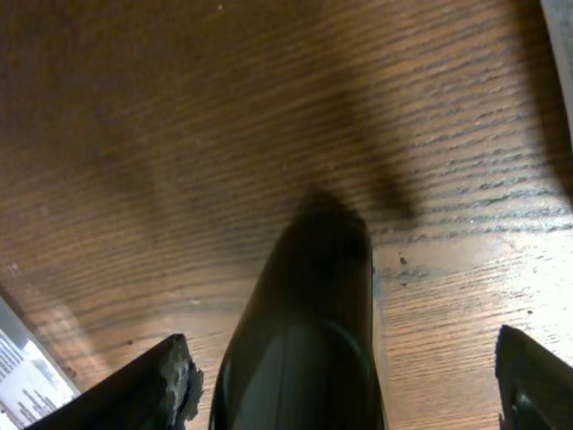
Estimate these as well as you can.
Operator: Say how far the tool tip is from the dark bottle at (297, 381).
Robot: 2.9 cm in a straight line.
